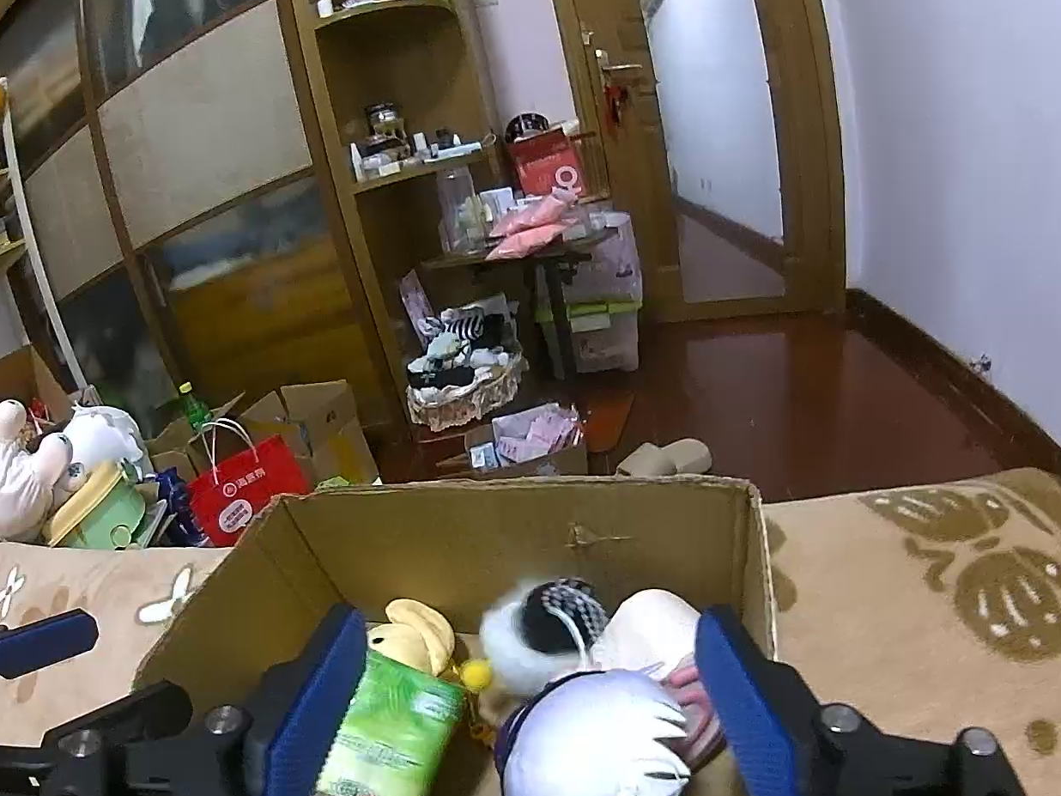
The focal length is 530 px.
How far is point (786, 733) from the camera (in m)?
0.07
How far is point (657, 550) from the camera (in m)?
0.23
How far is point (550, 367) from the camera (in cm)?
155.0
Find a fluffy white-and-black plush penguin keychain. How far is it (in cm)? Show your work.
Position in the image: (541, 632)
Opposite edges: (488, 660), (601, 603)
Size in the image = sqrt((601 - 488)^2 + (660 - 603)^2) = 127 px
Physical size ≈ 5.8 cm
Distance from the camera = focal length * physical size / size in the image = 530 * 5.8 / 127 = 24.2 cm
